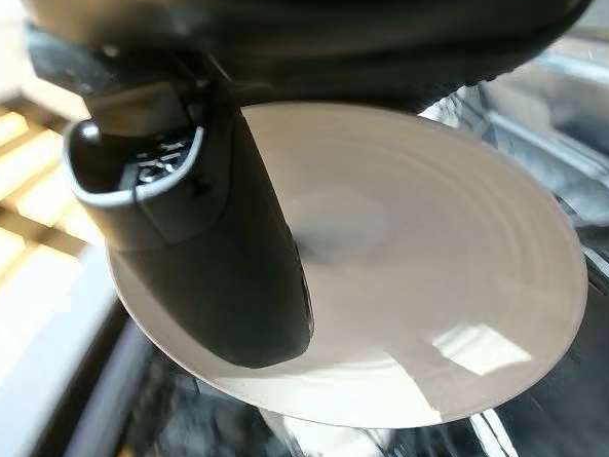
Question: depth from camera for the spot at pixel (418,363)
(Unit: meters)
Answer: 0.15 meters.

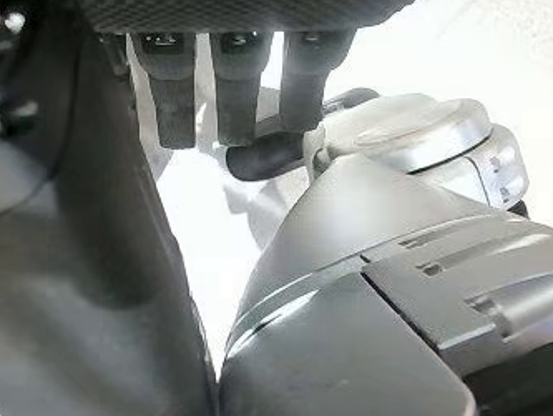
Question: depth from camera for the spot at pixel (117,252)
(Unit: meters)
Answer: 0.06 meters.

